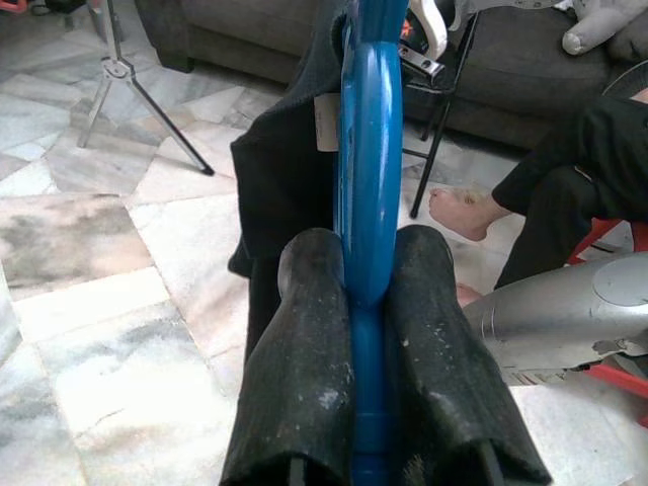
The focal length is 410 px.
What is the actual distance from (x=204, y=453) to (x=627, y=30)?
162.2cm

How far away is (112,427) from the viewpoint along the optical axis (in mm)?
801

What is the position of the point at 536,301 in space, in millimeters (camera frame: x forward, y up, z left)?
(379, -54, -197)

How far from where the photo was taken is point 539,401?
956mm

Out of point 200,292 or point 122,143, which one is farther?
point 122,143

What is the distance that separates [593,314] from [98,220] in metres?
1.195

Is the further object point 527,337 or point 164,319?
point 164,319

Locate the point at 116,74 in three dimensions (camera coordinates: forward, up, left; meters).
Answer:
(1.041, 0.441, 0.546)

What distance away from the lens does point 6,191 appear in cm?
117.2

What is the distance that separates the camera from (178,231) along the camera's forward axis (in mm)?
1148

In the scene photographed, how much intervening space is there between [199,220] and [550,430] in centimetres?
104.6

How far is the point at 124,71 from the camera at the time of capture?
1.018 meters

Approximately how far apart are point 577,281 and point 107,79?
3.916 ft

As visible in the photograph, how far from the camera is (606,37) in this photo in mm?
1255

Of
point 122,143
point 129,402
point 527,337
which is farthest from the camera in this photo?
point 122,143

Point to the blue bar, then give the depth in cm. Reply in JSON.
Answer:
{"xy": [366, 153], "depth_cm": 6.9}

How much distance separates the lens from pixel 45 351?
34.69 inches

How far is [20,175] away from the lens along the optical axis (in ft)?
3.996
